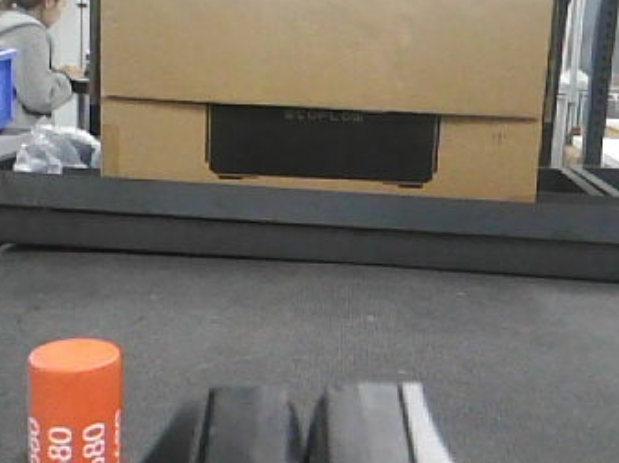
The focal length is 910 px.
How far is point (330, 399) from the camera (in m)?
0.105
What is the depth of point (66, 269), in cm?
90.1
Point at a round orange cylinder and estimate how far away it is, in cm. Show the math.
Position in the image: (76, 374)
Edge pixels: (28, 429), (119, 429)
Size in pixels = 119 - 28 = 91 px
Real size ≈ 4.5 cm
Distance = focal length × real size / size in pixels = 910 × 4.5 / 91 = 45.0 cm
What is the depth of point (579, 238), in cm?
93.0
